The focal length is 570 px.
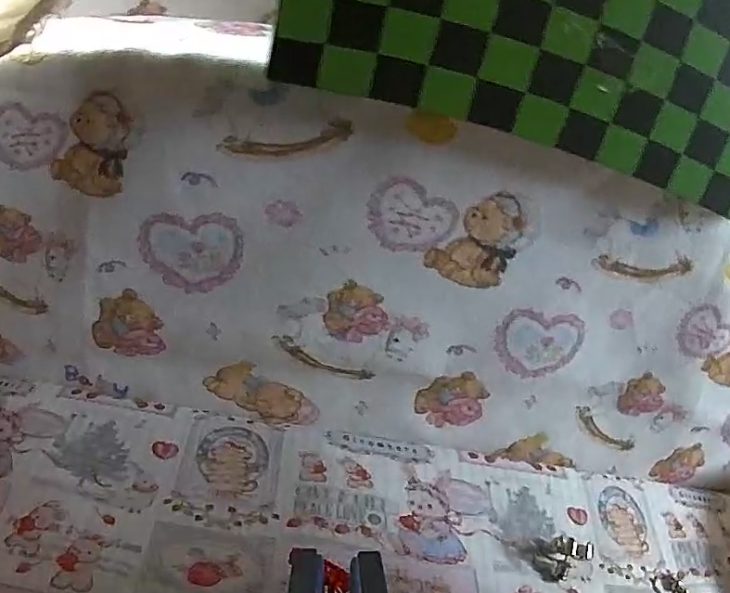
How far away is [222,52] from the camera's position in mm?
162

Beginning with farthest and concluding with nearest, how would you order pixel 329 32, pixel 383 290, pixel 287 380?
pixel 287 380, pixel 383 290, pixel 329 32

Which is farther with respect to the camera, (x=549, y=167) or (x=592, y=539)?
(x=592, y=539)

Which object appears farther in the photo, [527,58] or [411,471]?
[411,471]

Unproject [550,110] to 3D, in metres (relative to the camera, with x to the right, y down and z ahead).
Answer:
(0.050, -0.052, 0.145)

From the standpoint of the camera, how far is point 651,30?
0.13 m

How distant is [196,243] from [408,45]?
97 mm

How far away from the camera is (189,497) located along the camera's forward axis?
186 mm

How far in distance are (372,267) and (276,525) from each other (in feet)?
0.31

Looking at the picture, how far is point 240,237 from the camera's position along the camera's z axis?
0.19 metres

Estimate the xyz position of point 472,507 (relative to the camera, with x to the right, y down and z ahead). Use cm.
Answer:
(4.4, 8.2, 21.2)

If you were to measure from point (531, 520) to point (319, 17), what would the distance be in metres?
0.20

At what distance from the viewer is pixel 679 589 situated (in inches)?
7.76

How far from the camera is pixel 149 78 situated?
0.16 meters

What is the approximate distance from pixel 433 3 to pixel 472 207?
72 mm

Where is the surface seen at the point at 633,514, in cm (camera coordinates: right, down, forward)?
(12.8, 9.5, 23.0)

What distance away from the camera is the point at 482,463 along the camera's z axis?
23.3 cm

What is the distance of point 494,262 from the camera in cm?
19.5

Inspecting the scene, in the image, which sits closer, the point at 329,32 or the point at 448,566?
the point at 329,32

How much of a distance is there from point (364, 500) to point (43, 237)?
0.15 m

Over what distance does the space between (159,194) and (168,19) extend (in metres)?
0.09

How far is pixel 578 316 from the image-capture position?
0.21 metres

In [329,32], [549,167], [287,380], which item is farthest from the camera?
[287,380]
